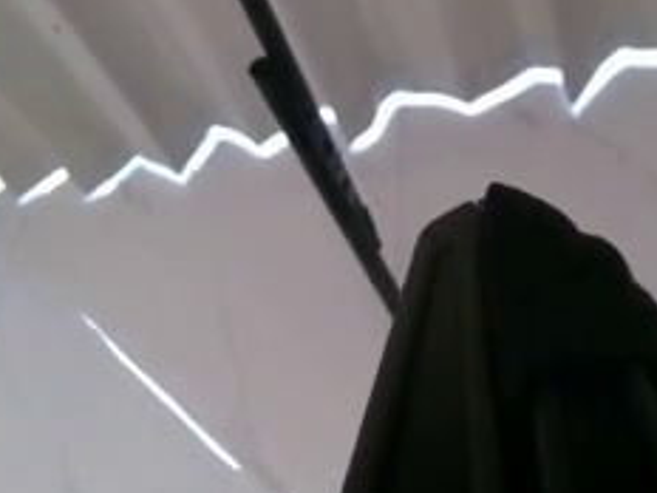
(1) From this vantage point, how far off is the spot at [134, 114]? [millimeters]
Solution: 1661 millimeters
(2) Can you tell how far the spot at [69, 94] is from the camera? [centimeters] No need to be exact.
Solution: 164 centimeters
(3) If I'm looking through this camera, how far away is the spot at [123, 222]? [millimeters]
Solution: 1724 millimeters
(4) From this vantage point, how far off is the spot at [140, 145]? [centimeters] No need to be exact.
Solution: 172 centimeters
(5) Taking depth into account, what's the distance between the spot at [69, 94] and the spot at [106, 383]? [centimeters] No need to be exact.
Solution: 50 centimeters
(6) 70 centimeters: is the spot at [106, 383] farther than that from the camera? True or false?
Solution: true
